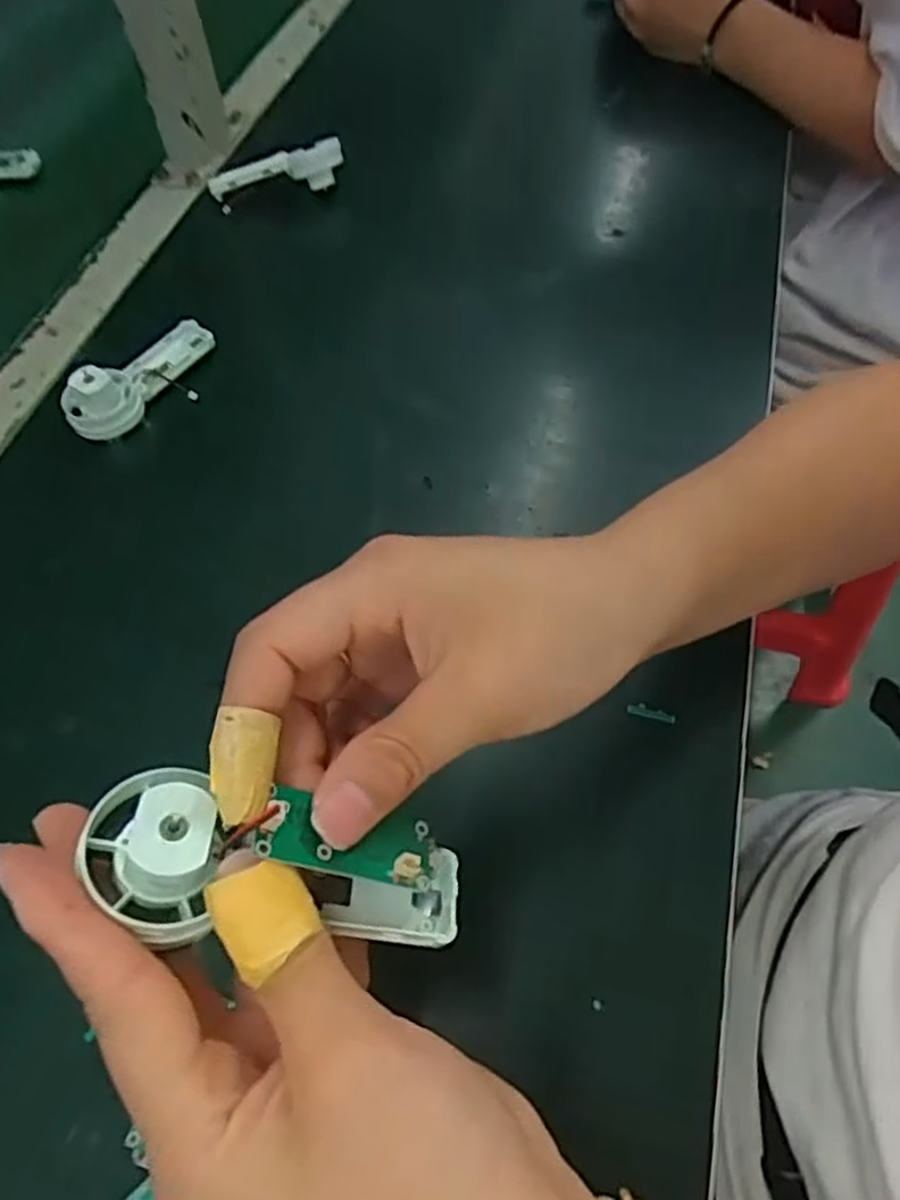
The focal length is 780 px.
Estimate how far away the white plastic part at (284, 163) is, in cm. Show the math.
Opposite edges: (211, 195), (344, 158)
Physical size ≈ 9.5 cm
Size in pixels = sqrt((344 - 211)^2 + (195 - 158)^2) = 138 px
Distance from the camera = focal length * physical size / size in pixels = 780 * 9.5 / 138 = 53.7 cm
